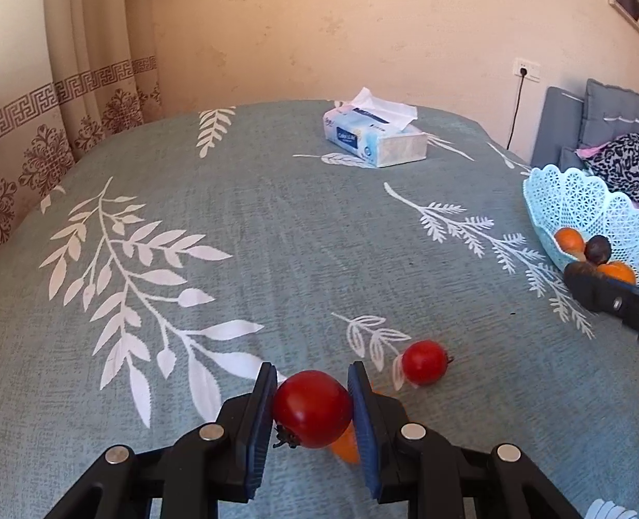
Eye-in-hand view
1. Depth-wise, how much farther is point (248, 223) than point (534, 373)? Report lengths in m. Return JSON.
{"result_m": 0.118}
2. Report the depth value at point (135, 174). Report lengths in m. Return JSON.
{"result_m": 0.379}
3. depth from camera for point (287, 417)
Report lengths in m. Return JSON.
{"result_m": 0.096}
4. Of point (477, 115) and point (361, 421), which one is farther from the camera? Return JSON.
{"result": "point (477, 115)"}
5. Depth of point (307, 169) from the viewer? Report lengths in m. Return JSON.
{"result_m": 0.371}
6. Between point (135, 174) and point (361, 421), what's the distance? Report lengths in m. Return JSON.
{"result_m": 0.431}
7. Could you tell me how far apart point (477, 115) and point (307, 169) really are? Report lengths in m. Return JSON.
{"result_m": 1.226}
